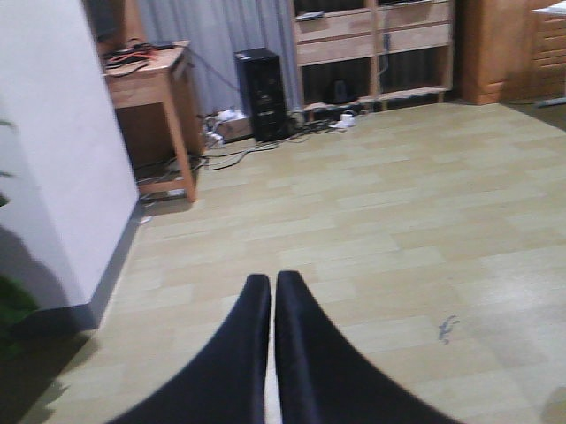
Pixel (215,157) has a depth from the camera of 286 cm.
Pixel (372,239) appears at a camera distance of 173 cm.
From the viewpoint of this photo, pixel (539,342) is 119 cm away.
From pixel (539,342) to pixel (503,204) it is 77 cm.
In this image, the depth of pixel (299,125) is roughly 312 cm.
Of the two, pixel (65,223) and pixel (503,204), the one nearest the camera is pixel (65,223).
